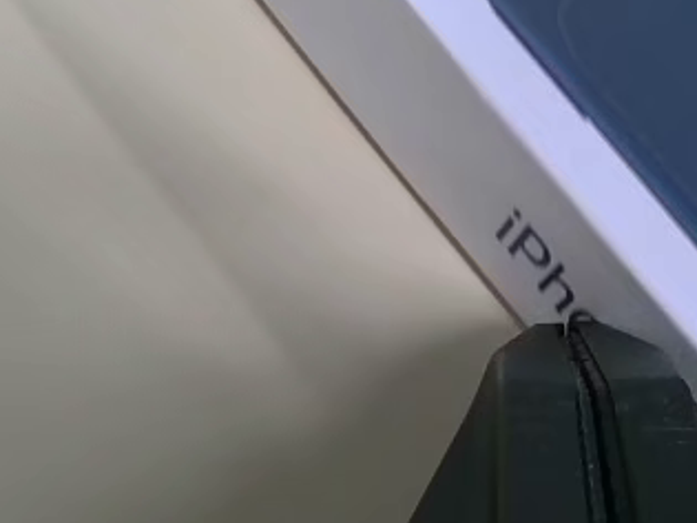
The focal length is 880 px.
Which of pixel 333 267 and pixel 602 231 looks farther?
pixel 333 267

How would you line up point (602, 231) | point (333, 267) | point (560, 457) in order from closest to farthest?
point (560, 457)
point (602, 231)
point (333, 267)

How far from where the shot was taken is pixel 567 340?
0.270ft

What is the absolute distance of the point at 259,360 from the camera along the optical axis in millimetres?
100

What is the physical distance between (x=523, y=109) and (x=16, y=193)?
5.6 cm

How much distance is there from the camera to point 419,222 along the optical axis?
11.4cm

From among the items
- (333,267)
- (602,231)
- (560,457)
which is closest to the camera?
(560,457)

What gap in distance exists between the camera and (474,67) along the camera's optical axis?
94mm

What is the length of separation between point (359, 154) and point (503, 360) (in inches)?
1.81

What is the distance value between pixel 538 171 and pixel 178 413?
0.149 ft

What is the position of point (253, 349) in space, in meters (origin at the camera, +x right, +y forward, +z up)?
(-0.010, 0.100, -0.010)

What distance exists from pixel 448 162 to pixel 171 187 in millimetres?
32

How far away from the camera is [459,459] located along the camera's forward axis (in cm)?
7.0

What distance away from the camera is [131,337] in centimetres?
9.8

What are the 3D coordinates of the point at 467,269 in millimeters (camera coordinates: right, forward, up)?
(15, 113, -1)

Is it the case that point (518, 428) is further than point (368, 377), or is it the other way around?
point (368, 377)

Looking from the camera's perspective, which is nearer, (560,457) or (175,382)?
(560,457)

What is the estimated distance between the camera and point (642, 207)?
0.288ft

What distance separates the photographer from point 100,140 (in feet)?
0.352

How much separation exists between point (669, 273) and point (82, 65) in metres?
0.073

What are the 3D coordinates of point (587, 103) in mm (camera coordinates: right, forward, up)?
(26, 93, 17)

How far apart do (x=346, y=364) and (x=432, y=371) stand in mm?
11

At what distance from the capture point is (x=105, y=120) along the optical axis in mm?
109
